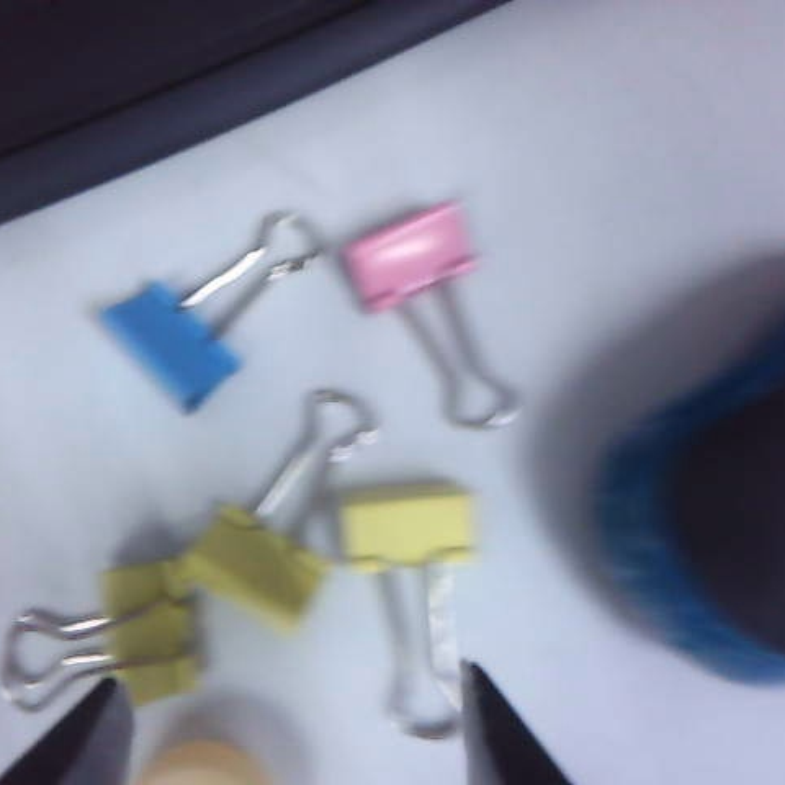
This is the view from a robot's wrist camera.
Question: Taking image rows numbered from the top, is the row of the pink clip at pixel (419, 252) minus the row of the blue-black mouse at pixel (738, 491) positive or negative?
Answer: negative

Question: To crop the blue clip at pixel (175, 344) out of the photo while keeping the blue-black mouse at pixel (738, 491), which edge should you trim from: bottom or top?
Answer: top

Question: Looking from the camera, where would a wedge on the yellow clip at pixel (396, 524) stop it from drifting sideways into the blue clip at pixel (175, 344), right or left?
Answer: left

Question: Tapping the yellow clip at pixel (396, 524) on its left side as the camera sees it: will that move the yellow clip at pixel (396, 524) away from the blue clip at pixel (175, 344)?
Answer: yes

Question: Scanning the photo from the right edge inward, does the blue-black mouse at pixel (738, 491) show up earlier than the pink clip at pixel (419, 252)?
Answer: yes

